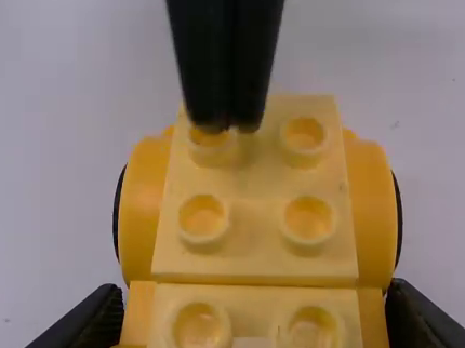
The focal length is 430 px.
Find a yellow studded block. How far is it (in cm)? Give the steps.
Pixel: (255, 206)
Edge pixels: (165, 186), (348, 191)
Size in the image = sqrt((348 - 165)^2 + (191 - 186)^2) = 183 px
Physical size ≈ 3.3 cm
Depth = focal length * physical size / size in the image = 430 * 3.3 / 183 = 7.8 cm
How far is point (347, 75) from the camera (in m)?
0.146
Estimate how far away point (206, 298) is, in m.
0.065
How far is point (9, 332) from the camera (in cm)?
10.2
